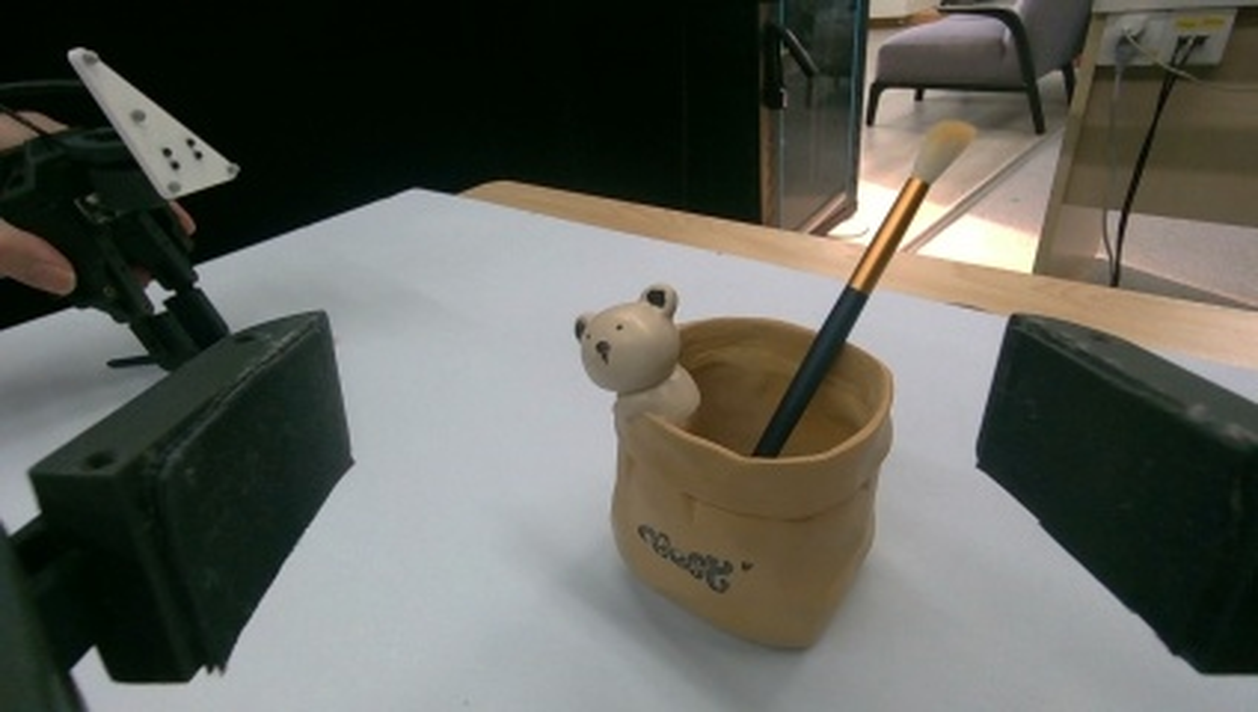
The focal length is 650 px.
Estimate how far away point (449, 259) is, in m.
0.51
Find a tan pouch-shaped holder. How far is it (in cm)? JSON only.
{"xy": [755, 511], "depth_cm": 16.4}
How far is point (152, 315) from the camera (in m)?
0.37
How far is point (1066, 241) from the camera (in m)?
1.41
